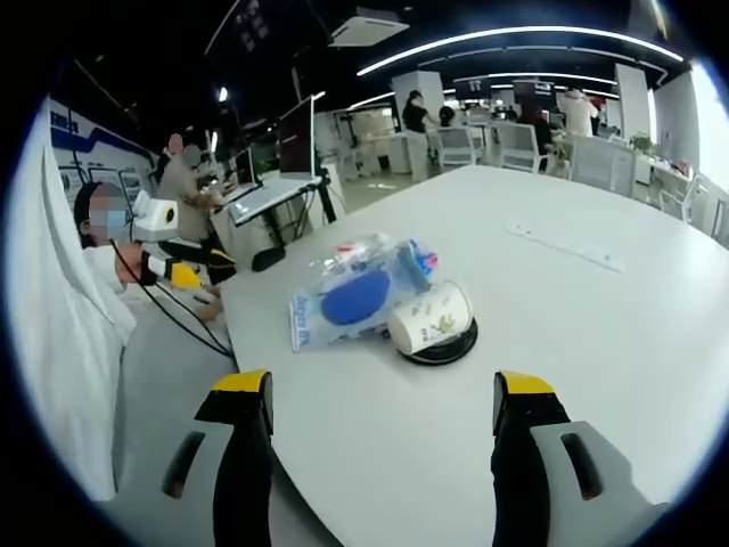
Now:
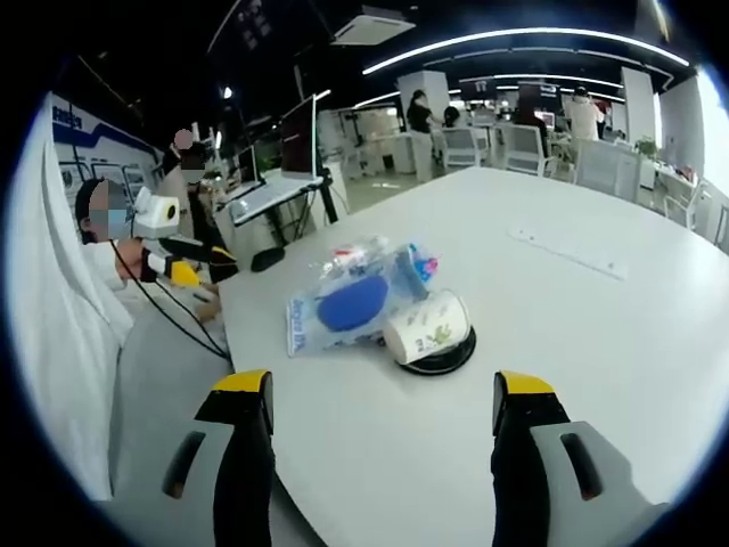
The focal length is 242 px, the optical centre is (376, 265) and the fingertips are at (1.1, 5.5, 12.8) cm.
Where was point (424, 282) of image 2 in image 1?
[425, 275]
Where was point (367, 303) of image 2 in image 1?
[370, 297]
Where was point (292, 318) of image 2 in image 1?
[295, 315]
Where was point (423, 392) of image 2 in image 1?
[426, 383]
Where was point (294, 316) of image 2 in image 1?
[298, 312]
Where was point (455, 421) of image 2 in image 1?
[458, 410]
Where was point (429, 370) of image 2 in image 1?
[433, 360]
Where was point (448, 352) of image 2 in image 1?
[450, 343]
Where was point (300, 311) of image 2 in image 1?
[303, 308]
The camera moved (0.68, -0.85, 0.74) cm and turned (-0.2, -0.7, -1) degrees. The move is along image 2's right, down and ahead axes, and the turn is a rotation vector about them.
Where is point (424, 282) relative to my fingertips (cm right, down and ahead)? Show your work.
In image 1: (425, 275)
Lens distortion: small
Corrected for the turn = (425, 275) rotated by (0.2, 0.7, 1) degrees = (428, 275)
Parallax in y = 275 - 282 = -7 px, too small to triangulate
Estimated depth ≈ 29.8 cm
Right of the camera = (x - centre x) × depth / focal length = (424 - 376) × 29.8 / 242 = 5.9 cm
Down from the camera = (y - centre y) × depth / focal length = (282 - 265) × 29.8 / 242 = 2.1 cm
Offset = (right, down, depth) - fingertips = (5.9, 2.1, 29.8) - (1.1, 5.5, 12.8) = (4.8, -3.4, 17.0) cm
Would the fingertips close on that exact spot? no
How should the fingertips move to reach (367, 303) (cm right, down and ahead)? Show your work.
In image 1: (370, 297)
Lens distortion: small
Corrected for the turn = (370, 297) rotated by (0.2, 0.7, 1) degrees = (372, 296)
Parallax in y = 296 - 303 = -7 px, too small to triangulate
Estimated depth ≈ 32.7 cm
Right of the camera = (x - centre x) × depth / focal length = (367 - 376) × 32.7 / 242 = -1.2 cm
Down from the camera = (y - centre y) × depth / focal length = (303 - 265) × 32.7 / 242 = 5.1 cm
Offset = (right, down, depth) - fingertips = (-1.2, 5.1, 32.7) - (1.1, 5.5, 12.8) = (-2.3, -0.4, 19.9) cm
Would the fingertips close on that exact spot? no
